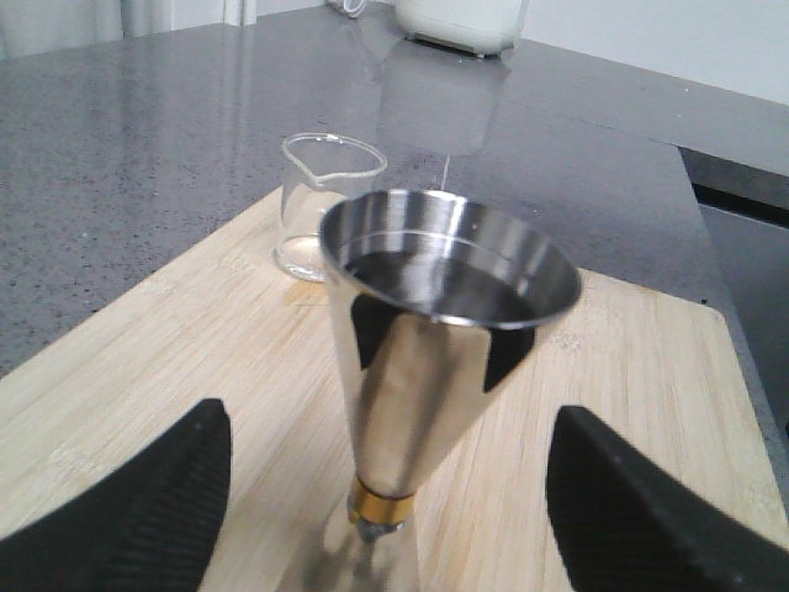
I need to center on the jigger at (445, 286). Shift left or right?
The jigger at (445, 286)? right.
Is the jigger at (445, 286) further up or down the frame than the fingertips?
In the frame, the jigger at (445, 286) appears further up.
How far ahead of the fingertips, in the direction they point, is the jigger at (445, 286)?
It's 1.1 centimetres.
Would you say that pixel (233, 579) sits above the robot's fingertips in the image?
No.
